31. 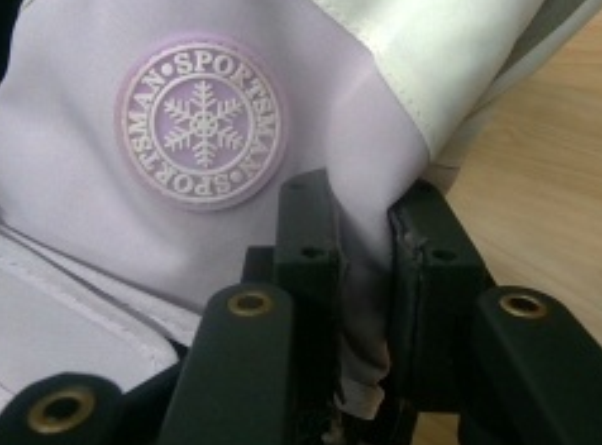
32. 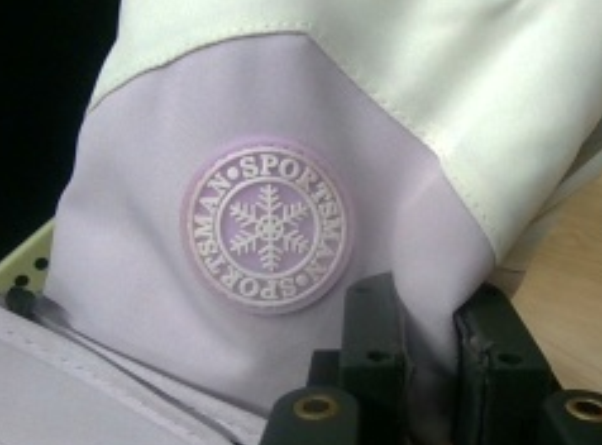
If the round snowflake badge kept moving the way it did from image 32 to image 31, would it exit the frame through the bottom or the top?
the top
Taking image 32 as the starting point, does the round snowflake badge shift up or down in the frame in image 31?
up
